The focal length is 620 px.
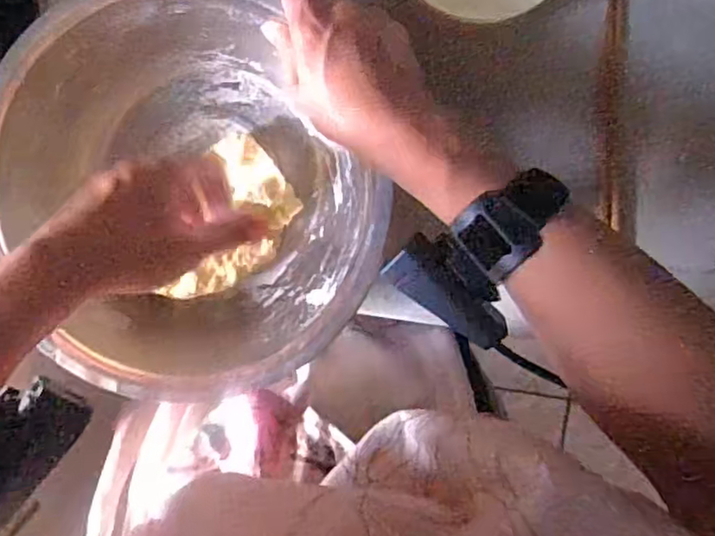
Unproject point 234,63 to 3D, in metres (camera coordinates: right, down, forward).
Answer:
(-0.091, -0.150, 0.430)

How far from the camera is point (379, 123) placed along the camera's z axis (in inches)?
12.81

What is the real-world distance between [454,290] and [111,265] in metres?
0.177

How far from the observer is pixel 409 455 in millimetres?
323

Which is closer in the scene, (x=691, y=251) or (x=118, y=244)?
(x=118, y=244)

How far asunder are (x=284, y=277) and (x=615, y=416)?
0.247m

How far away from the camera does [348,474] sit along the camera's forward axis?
1.056ft

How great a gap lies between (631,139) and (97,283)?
364 mm

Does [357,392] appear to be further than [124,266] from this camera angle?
Yes

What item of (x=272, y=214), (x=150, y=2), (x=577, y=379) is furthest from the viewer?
(x=272, y=214)

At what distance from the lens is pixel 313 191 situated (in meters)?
0.454

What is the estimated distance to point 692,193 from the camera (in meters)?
0.464

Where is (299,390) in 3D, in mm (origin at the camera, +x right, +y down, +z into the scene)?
(-42, 82, 438)

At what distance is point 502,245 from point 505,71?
0.637 ft

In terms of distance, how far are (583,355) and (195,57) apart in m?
0.322

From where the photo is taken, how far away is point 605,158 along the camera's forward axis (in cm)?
44.5

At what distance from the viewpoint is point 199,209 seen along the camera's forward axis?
36.1cm

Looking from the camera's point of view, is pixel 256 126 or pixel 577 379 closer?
pixel 577 379

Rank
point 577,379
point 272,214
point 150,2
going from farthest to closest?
point 272,214, point 150,2, point 577,379

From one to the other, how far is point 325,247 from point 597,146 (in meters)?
0.203

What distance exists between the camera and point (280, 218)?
0.437m

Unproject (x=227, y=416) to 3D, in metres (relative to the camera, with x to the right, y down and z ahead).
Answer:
(-0.085, 0.093, 0.404)

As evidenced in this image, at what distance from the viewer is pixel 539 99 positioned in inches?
17.41
